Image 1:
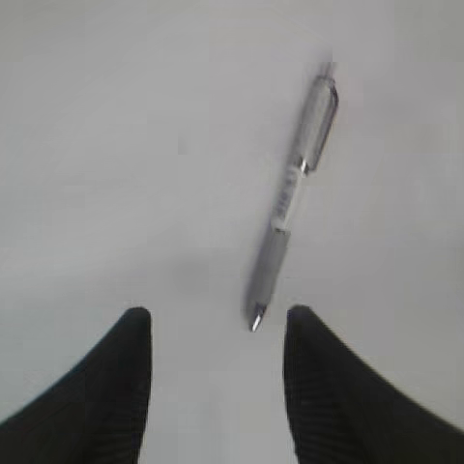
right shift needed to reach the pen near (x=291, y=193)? yep
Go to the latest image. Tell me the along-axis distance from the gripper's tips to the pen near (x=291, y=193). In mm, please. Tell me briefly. Approximately 129 mm.
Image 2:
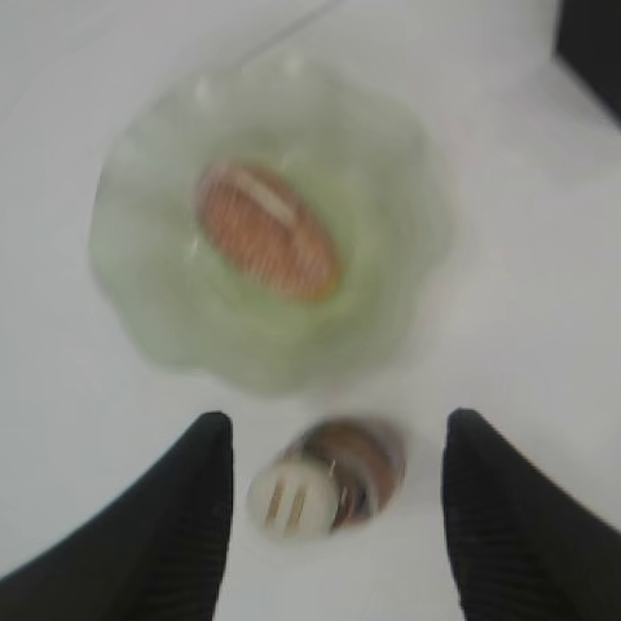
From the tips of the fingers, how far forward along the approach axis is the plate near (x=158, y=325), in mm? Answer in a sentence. That'd be 254 mm.
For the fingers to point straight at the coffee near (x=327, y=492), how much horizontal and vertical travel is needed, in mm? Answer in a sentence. That's 2 mm to the left and 76 mm down.
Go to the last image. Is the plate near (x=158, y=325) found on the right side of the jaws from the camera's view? nope
